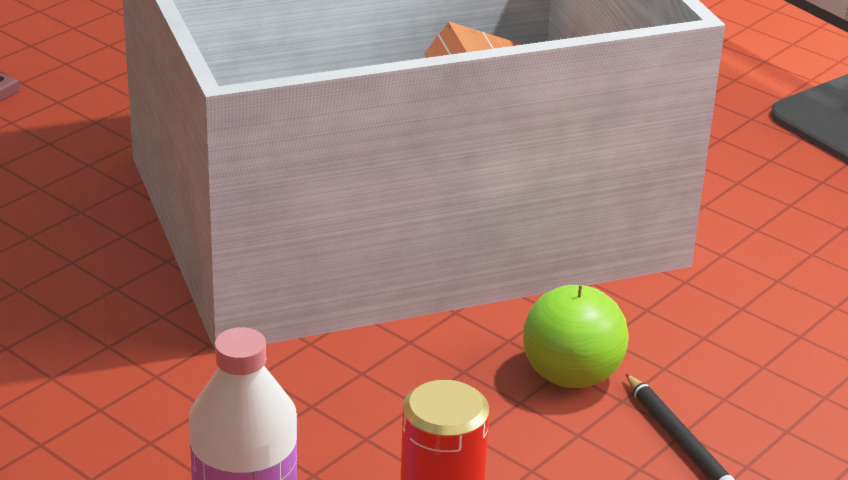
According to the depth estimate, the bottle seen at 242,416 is 1.07 metres from the camera.
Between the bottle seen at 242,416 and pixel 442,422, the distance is 0.12 metres.
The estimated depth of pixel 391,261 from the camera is 1.36 metres.
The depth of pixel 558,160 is 1.37 metres.
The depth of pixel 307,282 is 1.35 metres.
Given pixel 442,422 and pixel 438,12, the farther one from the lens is pixel 438,12.
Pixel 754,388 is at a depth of 1.34 metres.
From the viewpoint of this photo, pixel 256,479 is 1.08 metres away.
